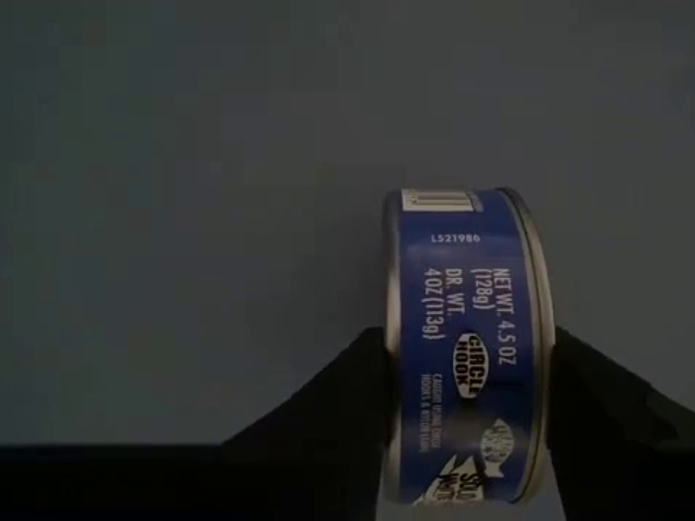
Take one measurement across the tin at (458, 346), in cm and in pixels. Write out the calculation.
Physical span ≈ 3.1 cm
Edges: (387, 346), (550, 346)
Span in the image = 550 - 387 = 163 px
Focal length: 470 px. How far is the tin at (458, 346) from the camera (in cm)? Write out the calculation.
Distance from the camera = focal length · physical span / span in the image = 470 · 3.1 / 163 = 8.9 cm
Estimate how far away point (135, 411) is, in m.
0.168
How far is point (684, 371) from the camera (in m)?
0.182
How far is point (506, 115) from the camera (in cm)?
17.4
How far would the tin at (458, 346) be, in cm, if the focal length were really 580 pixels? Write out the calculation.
Distance from the camera = focal length · physical span / span in the image = 580 · 3.1 / 163 = 11.0 cm
